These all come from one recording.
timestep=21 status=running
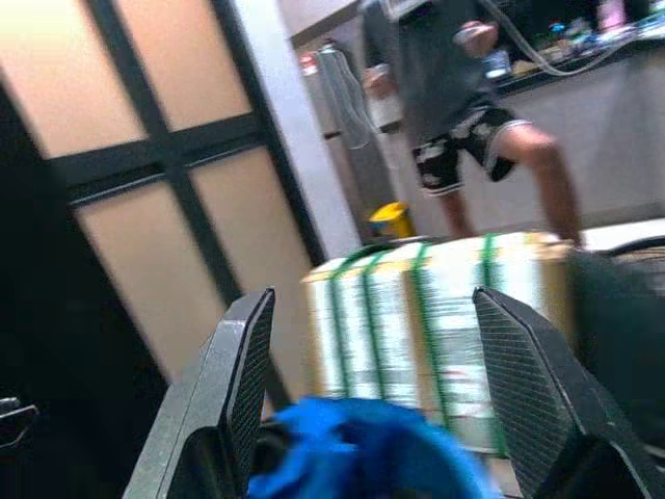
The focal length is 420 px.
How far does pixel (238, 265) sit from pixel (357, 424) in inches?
26.9
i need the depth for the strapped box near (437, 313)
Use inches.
13.7
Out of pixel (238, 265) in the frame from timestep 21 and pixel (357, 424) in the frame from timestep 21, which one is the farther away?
pixel (238, 265) in the frame from timestep 21
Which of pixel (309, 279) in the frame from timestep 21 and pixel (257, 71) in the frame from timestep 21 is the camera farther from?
pixel (257, 71) in the frame from timestep 21
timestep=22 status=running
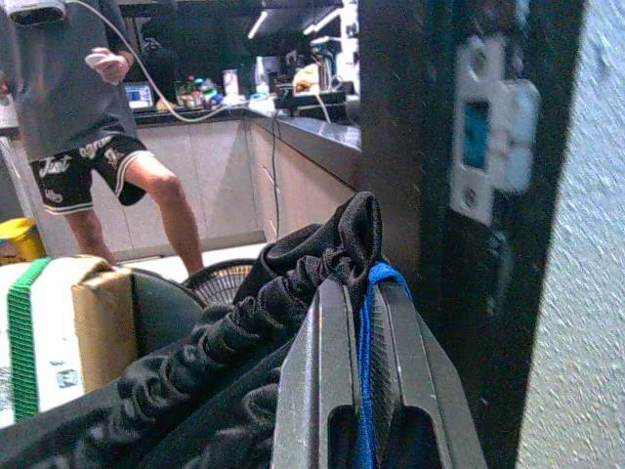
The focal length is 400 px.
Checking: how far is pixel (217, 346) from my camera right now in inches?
4.2
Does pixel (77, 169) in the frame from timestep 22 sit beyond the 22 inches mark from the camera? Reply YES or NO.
YES
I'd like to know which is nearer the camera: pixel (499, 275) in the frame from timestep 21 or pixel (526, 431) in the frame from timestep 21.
pixel (526, 431) in the frame from timestep 21
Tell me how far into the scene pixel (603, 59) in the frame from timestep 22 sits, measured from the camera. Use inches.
5.3
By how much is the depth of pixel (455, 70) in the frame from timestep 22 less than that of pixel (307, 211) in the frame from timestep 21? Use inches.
39.7
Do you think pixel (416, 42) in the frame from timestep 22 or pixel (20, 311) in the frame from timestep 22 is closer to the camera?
pixel (416, 42) in the frame from timestep 22
